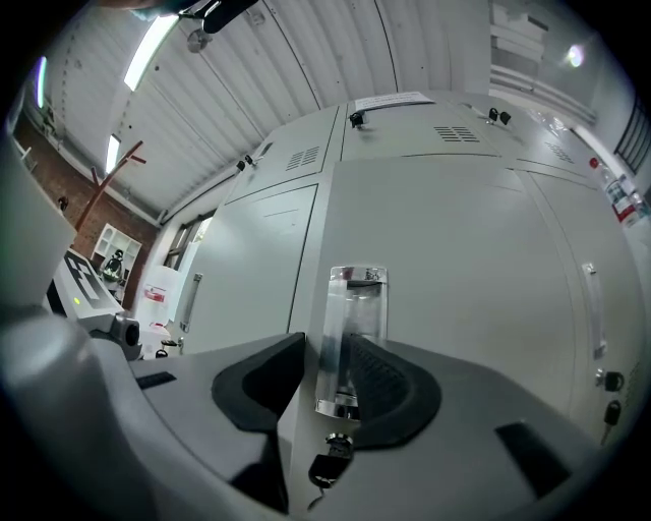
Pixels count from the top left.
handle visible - yes
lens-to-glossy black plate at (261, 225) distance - not found
